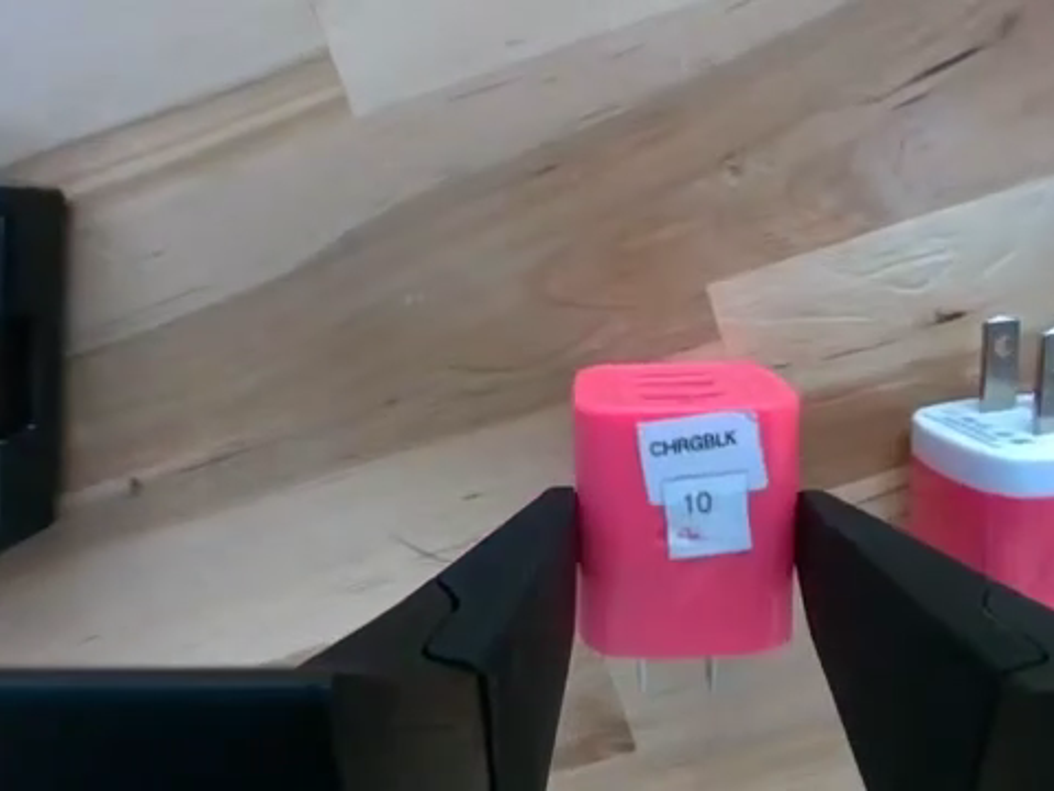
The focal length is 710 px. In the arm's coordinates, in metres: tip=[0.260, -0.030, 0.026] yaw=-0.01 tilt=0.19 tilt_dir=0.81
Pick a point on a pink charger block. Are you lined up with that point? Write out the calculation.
Pink charger block: at (688, 506)
Spot straight below the gripper: (680, 525)
Error right in the image ≈ -0.001 m
Error up in the image ≈ 0.007 m
Image right, in the arm's axes = (cos(yaw), sin(yaw)) = (cos(-0.01), sin(-0.01)) = (1.000, -0.010)
Image up, in the arm's axes = (-sin(yaw), cos(yaw)) = (0.010, 1.000)
Move = error right × image right + error up × image up = -0.001 × (1.000, -0.010) + 0.007 × (0.010, 1.000) = (-0.001, 0.007) m
New position = tip + move = (0.260, -0.030) + (-0.001, 0.007) = (0.259, -0.023) m
Length of the move = √((-0.001)² + 0.007²) = 0.007 m
Lined up (within 0.02 m)? 0.007 < 0.02, so yes
